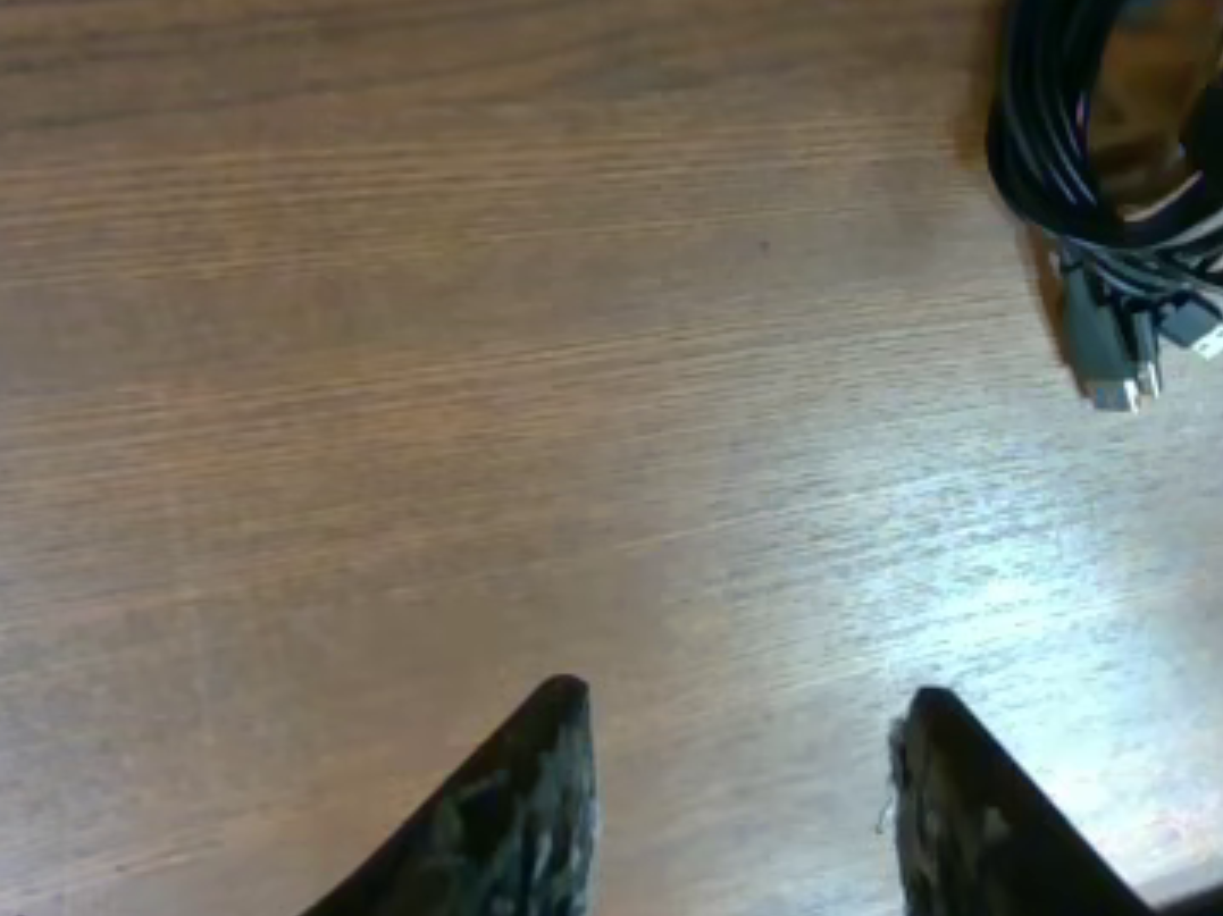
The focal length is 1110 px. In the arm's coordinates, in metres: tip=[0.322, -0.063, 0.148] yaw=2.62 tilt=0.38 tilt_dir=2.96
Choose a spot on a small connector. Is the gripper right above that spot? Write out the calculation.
Small connector: pixel (1197, 328)
Spot straight below the gripper: (507, 274)
Offset right in the image ≈ 0.181 m
Offset up in the image ≈ -0.028 m
Image right, in the arm's axes = (cos(yaw), sin(yaw)) = (cos(2.62), sin(2.62)) = (-0.867, 0.498)
Image up, in the arm's axes = (-sin(yaw), cos(yaw)) = (-0.498, -0.867)
Move = offset right · image right + offset up · image up = 0.181 · (-0.867, 0.498) + (-0.028) · (-0.498, -0.867) = (-0.143, 0.114) m
New position = tip + move = (0.322, -0.063) + (-0.143, 0.114) = (0.179, 0.051) m
Length of the move = √((-0.143)² + 0.114²) = 0.183 m
Lined up (within 0.02 m)? 0.183 ≥ 0.02, so no
